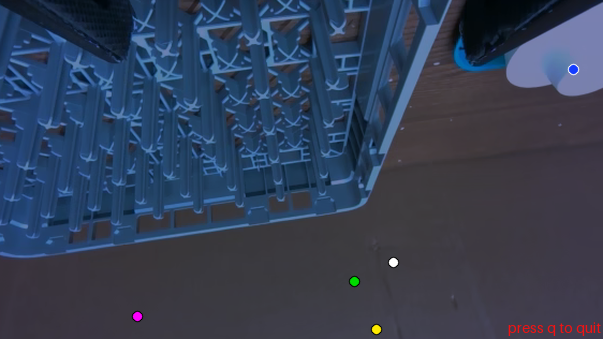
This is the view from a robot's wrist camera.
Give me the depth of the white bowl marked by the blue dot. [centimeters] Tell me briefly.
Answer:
30.5cm or so.
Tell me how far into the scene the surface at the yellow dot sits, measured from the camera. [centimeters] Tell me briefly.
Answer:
It's 53.4cm away.
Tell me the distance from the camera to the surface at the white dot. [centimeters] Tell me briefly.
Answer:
58.3cm.
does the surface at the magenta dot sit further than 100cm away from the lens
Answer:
no
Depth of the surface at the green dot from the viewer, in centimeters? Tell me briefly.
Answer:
Maybe 56.8cm.
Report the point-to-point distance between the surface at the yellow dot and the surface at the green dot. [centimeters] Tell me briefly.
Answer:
Straight line: 7.8cm.
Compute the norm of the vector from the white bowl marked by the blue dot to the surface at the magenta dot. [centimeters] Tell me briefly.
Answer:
Close to 63.9cm.
